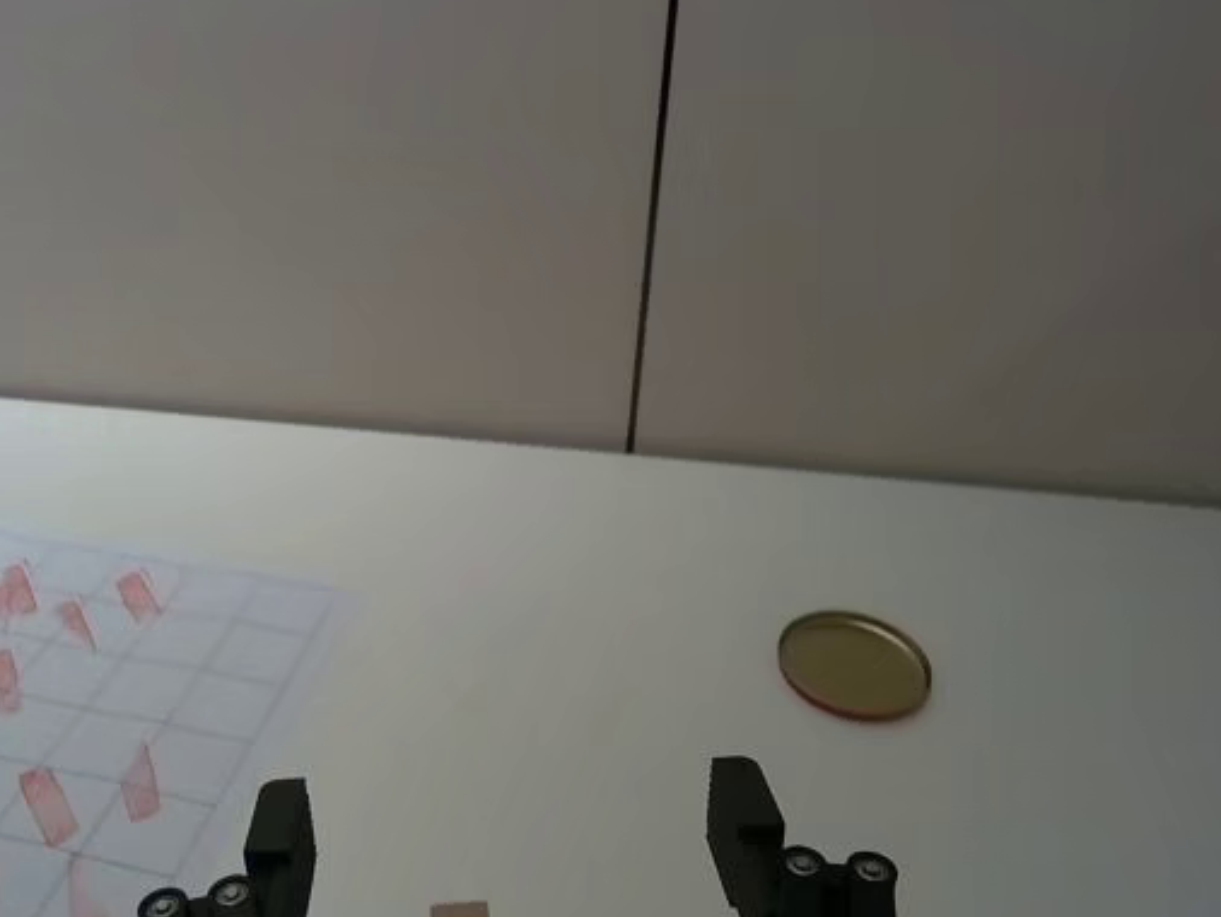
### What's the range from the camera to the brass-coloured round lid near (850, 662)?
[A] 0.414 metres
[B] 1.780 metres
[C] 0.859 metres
A

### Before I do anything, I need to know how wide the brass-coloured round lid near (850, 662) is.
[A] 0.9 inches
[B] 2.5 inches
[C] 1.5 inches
B

